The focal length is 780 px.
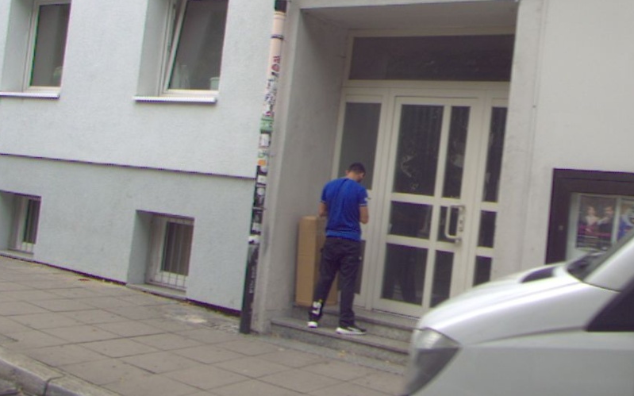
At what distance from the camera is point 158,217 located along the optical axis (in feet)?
31.6

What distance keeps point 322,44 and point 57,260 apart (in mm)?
4566

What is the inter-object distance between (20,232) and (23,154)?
117cm

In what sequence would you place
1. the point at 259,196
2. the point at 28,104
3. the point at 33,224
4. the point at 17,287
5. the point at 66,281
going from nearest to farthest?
the point at 259,196, the point at 17,287, the point at 66,281, the point at 28,104, the point at 33,224

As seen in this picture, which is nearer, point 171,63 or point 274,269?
point 274,269

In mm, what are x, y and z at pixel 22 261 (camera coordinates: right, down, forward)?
(-3770, 797, 10774)

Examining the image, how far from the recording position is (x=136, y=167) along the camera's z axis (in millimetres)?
9568

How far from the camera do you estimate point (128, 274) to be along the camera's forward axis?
951 cm

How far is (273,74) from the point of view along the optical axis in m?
7.74

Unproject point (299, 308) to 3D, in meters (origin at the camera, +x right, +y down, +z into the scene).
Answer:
(-0.15, 1.08, 8.09)

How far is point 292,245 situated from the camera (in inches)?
316

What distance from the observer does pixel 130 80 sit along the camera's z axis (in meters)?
9.72

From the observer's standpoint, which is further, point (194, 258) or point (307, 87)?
point (194, 258)

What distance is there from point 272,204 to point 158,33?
312cm

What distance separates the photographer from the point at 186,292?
9.26 metres

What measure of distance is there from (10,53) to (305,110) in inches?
214

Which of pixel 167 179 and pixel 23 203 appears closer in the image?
pixel 167 179

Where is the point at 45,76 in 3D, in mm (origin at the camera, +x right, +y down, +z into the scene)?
(-3751, -1643, 11575)

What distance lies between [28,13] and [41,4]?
22 cm

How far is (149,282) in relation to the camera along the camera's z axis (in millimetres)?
9702

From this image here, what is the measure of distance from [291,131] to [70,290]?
3.06 m

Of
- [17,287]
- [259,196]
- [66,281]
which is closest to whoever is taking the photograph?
[259,196]

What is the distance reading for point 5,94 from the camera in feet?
36.6
